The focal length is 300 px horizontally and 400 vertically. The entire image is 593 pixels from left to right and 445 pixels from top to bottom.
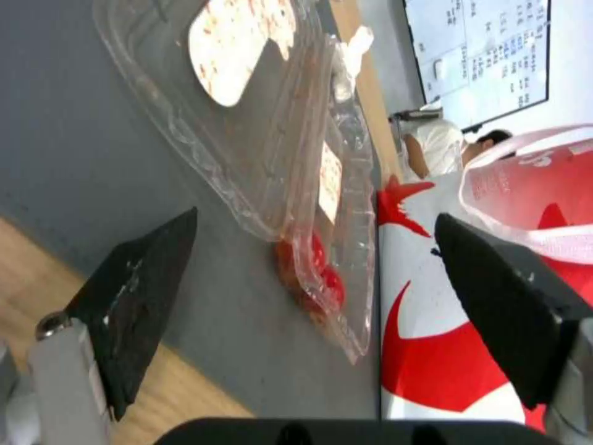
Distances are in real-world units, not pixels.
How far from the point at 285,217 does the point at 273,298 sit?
1.47 inches

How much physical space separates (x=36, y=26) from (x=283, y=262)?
0.435ft

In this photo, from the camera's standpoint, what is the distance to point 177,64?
135 millimetres

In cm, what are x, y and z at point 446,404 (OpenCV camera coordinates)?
(13.2, 11.9, 26.1)

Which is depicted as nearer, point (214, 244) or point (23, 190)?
point (23, 190)

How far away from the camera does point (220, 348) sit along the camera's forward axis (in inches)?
5.38

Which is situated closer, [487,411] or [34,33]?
[34,33]

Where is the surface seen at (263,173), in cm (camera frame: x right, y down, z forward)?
(-2.0, -2.2, 18.0)

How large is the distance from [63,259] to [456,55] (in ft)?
10.496

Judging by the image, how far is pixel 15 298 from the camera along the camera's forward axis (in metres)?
0.076

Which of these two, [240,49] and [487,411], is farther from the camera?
[487,411]

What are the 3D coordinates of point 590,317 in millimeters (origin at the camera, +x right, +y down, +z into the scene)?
(68, 16, 69)

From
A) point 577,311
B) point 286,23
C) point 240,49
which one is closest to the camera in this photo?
point 577,311

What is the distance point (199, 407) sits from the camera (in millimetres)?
122

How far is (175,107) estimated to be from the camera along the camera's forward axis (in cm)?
13.0

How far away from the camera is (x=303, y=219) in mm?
177

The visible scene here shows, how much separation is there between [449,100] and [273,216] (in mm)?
3268

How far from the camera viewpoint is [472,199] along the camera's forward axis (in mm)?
334

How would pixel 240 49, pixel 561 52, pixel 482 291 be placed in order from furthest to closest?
pixel 561 52
pixel 240 49
pixel 482 291

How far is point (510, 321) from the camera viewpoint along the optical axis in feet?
0.277

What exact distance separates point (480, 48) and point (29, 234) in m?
3.221

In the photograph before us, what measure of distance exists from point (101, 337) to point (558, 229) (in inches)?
11.41

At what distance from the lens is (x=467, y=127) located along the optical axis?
3.004 meters
